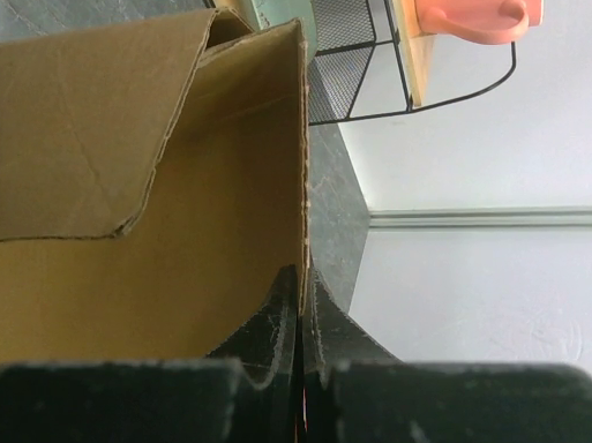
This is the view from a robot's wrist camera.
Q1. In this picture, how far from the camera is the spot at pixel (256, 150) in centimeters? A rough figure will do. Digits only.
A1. 16

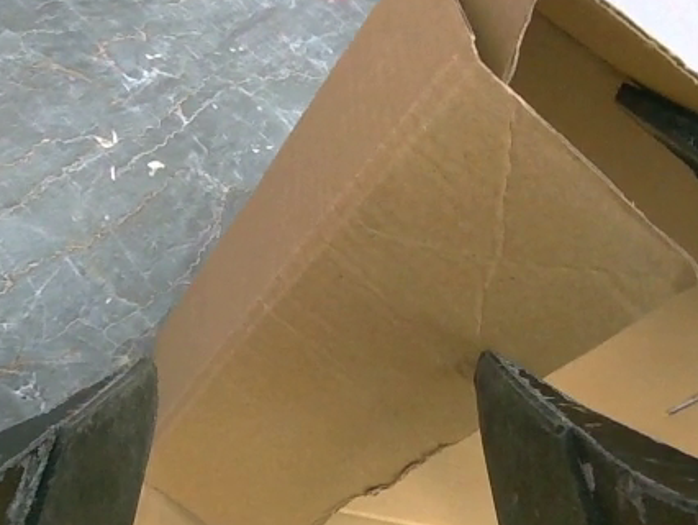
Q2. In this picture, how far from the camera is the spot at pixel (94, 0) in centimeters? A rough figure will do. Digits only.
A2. 34

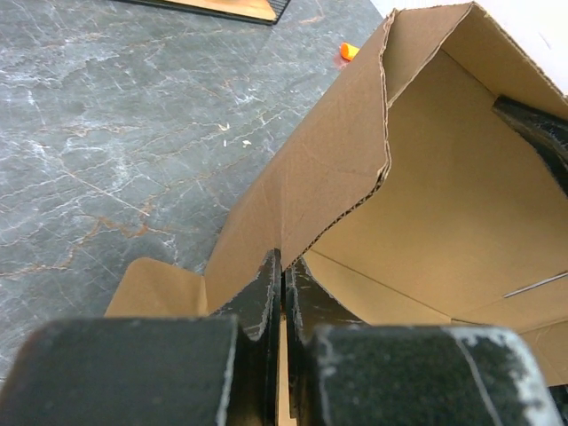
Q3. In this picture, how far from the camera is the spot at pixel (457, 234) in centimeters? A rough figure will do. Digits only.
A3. 24

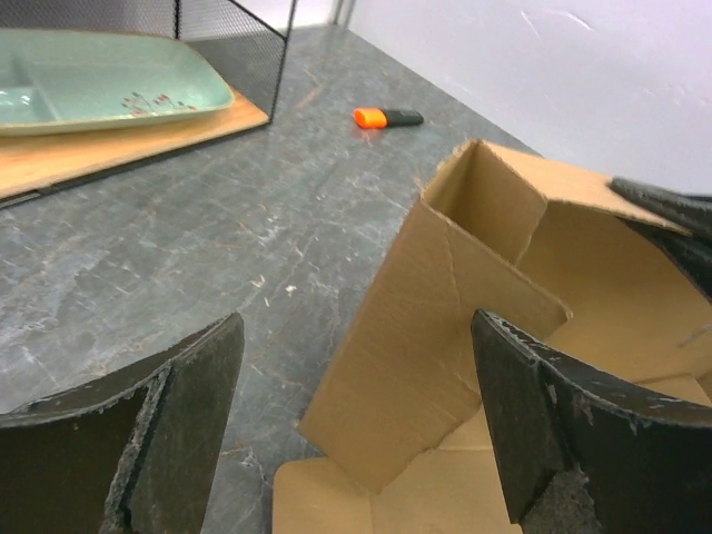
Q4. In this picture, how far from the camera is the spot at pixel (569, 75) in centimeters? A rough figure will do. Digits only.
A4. 63

